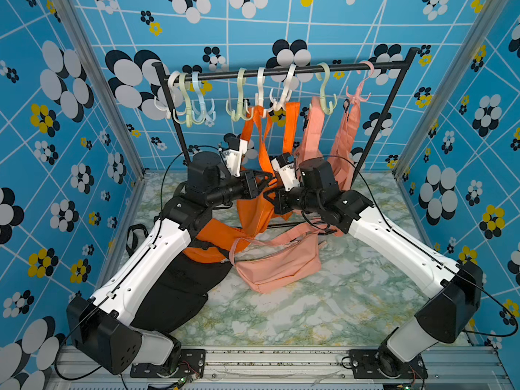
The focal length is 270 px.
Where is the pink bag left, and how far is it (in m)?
(263, 273), 0.876 m
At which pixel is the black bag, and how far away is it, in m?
(186, 285), 0.880 m
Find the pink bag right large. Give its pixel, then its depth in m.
(310, 149), 0.785 m
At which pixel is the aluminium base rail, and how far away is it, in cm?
(236, 374), 74.0 cm
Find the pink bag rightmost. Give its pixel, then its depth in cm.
(343, 148), 87.2 cm
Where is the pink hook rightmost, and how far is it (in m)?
(359, 97), 0.748 m
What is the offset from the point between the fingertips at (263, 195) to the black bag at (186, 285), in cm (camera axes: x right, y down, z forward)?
-24.8, 29.5, 11.9
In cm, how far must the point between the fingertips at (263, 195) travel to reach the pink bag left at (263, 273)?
27.7
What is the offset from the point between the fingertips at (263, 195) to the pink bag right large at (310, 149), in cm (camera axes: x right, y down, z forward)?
13.6, -13.3, 2.4
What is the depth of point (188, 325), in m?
0.826
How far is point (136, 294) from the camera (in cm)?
43.2
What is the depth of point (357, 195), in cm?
56.0
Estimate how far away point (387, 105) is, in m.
0.769
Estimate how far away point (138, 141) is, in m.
1.140
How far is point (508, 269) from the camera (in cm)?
73.6
